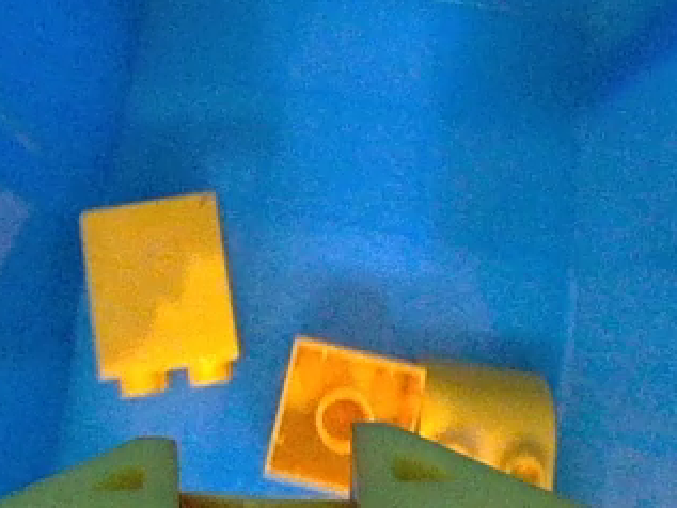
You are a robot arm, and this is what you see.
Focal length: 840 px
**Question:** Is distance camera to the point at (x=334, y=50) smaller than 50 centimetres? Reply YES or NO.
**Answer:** YES

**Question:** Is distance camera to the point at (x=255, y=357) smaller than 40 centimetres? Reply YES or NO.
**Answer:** YES

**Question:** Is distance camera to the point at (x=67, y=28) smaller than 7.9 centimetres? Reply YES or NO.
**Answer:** NO

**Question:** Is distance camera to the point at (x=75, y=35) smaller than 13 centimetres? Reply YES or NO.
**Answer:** NO

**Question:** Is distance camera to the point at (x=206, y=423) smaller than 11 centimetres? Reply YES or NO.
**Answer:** NO

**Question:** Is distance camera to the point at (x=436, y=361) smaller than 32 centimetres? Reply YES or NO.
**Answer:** YES

